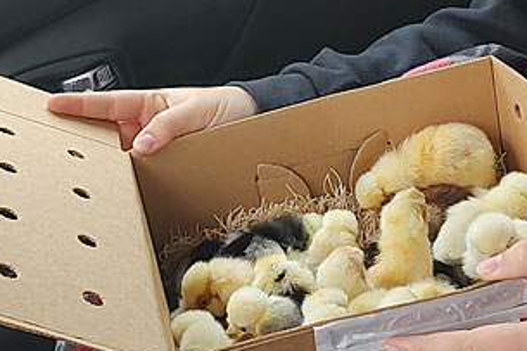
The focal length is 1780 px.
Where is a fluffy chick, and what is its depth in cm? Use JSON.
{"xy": [431, 163], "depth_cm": 105.9}
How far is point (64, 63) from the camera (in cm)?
124.3
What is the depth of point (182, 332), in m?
0.976
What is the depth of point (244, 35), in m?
1.299
